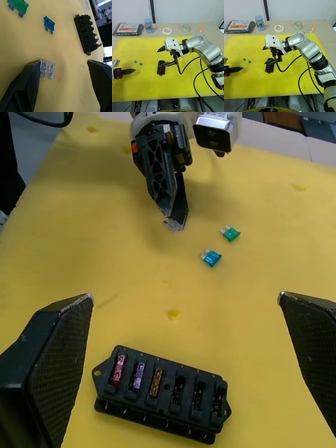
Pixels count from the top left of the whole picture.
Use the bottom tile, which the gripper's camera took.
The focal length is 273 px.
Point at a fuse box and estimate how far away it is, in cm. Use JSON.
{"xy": [160, 392], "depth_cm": 18.9}
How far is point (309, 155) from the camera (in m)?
0.45
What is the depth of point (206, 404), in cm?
18.9
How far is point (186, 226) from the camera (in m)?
0.31
